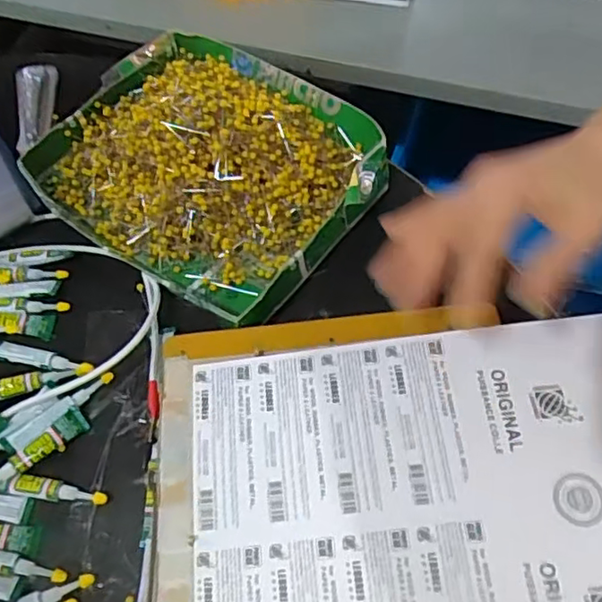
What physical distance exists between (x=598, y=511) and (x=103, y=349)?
0.350 metres

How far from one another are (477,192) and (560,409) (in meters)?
0.141

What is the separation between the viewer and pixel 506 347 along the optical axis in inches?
15.47

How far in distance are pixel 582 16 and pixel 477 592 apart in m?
0.537

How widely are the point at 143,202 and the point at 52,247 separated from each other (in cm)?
8.7

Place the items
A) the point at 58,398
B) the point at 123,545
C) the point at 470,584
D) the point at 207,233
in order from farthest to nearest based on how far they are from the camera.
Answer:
the point at 207,233, the point at 58,398, the point at 123,545, the point at 470,584

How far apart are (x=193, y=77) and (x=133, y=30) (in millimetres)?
163

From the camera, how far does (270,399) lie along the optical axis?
0.395 metres

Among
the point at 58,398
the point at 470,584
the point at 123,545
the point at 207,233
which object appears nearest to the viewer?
the point at 470,584

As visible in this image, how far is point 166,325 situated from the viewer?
470 millimetres

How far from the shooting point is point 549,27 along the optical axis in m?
0.591

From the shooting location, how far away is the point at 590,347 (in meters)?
0.387

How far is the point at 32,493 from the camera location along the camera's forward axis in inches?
16.23

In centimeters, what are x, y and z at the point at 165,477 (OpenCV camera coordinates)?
(-8.4, 10.8, 38.1)

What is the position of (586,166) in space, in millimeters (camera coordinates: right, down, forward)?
(157, -74, 339)

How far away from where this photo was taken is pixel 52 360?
1.507 ft

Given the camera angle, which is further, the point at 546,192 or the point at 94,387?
the point at 94,387

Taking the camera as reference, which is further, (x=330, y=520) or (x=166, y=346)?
(x=166, y=346)

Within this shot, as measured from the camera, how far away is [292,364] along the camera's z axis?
15.94 inches

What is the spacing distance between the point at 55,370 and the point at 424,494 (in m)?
0.279

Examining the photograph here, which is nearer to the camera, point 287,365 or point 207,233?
point 287,365

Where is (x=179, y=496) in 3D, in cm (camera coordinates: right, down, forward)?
(-7.3, 11.8, 37.4)

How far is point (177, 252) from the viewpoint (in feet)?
1.618
